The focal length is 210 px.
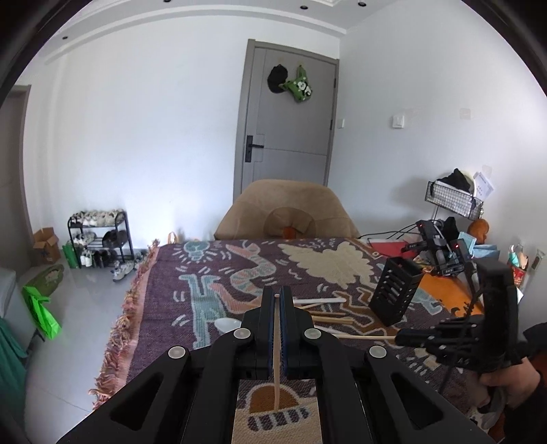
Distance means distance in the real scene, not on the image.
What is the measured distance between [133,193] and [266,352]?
1950 millimetres

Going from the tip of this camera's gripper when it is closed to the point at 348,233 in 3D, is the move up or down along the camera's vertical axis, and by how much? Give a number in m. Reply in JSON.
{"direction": "up", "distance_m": 0.053}

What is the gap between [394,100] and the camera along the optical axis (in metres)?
0.98

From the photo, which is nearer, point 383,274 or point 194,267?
point 383,274

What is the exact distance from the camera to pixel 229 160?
5.385 feet

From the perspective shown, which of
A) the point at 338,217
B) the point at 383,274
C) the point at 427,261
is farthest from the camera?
the point at 338,217

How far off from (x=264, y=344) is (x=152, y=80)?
1988mm

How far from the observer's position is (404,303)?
1.098 feet

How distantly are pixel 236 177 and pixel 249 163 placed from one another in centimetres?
16.2

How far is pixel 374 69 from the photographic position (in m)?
1.05

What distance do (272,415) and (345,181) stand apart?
5.604 feet

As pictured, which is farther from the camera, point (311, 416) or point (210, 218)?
point (210, 218)

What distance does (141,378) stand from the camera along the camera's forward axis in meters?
0.05

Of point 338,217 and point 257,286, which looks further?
point 338,217

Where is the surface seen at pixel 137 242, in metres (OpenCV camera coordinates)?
(-1.310, 0.045, 1.706)

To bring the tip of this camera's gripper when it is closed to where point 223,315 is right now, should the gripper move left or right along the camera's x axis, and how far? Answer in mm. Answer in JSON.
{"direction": "left", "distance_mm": 94}

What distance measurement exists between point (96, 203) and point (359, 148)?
2344mm

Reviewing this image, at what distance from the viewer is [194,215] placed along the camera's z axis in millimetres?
1762

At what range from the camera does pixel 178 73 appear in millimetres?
1191

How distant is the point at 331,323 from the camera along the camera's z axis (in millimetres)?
363

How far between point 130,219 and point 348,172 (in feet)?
6.43

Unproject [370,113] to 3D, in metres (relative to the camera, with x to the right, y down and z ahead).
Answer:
(0.689, -0.902, 1.224)

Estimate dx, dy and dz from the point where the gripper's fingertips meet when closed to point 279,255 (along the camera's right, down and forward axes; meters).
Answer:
(0.012, 0.015, 0.463)

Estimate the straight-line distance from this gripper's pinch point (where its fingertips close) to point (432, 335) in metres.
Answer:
0.20

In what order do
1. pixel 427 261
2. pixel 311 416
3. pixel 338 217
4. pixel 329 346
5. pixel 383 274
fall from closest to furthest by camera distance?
pixel 329 346, pixel 311 416, pixel 383 274, pixel 427 261, pixel 338 217

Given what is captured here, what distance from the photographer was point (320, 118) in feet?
5.46

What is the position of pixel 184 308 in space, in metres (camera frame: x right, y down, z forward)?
(-0.172, 0.134, 0.358)
